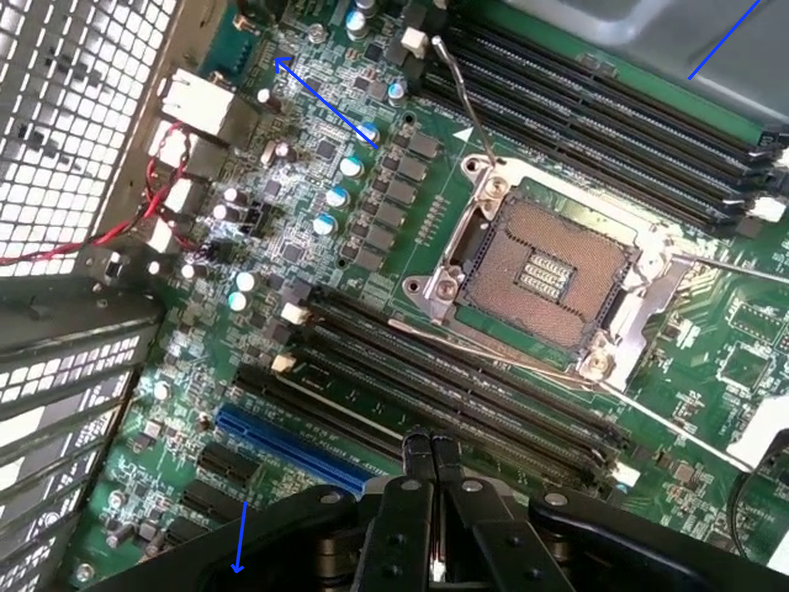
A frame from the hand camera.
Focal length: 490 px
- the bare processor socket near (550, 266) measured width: 59 mm.
